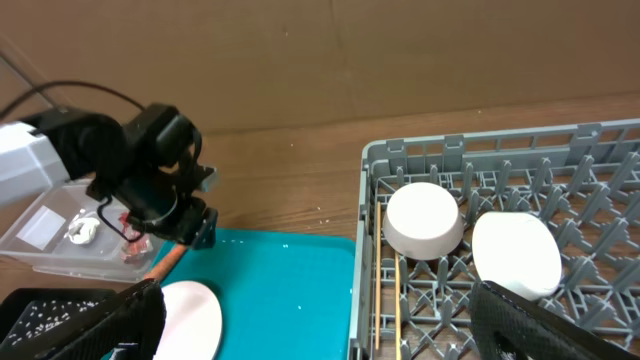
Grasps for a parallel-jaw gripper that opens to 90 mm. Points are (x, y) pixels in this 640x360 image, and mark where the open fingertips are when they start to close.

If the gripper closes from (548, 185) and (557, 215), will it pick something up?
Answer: Yes

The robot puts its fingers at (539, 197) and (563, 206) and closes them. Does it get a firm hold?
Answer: Yes

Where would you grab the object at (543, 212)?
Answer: [[537, 193], [565, 208]]

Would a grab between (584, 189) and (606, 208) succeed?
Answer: Yes

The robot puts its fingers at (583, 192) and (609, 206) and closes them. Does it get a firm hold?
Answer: Yes

